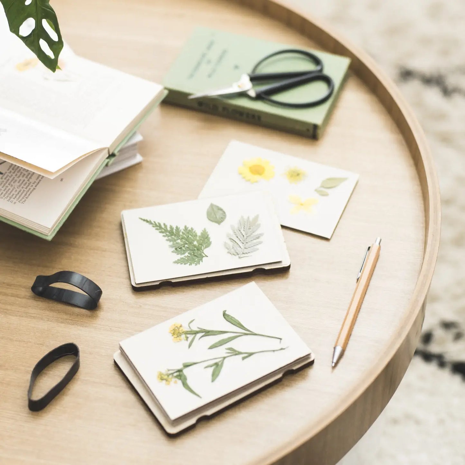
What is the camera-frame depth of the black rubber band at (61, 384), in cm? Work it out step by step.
Opposite edges: (79, 351), (27, 403)
Physical size parallel to the image plane ≈ 5.5 cm
Size in the image = √((79 - 27)² + (403 - 351)²) = 74 px
Focal length ≈ 1250 px
Depth = focal length · physical size / size in the image = 1250 · 5.5 / 74 = 92.9 cm
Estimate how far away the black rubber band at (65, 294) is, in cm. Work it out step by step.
Opposite edges: (35, 278), (101, 296)
Physical size parallel to the image plane ≈ 5.3 cm
Size in the image = √((101 - 35)² + (296 - 278)²) = 68 px
Depth = focal length · physical size / size in the image = 1250 · 5.3 / 68 = 97.4 cm
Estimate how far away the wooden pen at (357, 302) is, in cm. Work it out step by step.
Opposite edges: (379, 237), (332, 367)
Physical size parallel to the image plane ≈ 10.8 cm
Size in the image = √((379 - 332)² + (367 - 237)²) = 138 px
Depth = focal length · physical size / size in the image = 1250 · 10.8 / 138 = 97.8 cm
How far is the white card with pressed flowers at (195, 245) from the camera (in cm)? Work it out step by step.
Opposite edges: (125, 248), (280, 227)
Physical size parallel to the image plane ≈ 12.7 cm
Size in the image = √((280 - 125)² + (248 - 227)²) = 156 px
Depth = focal length · physical size / size in the image = 1250 · 12.7 / 156 = 101.8 cm
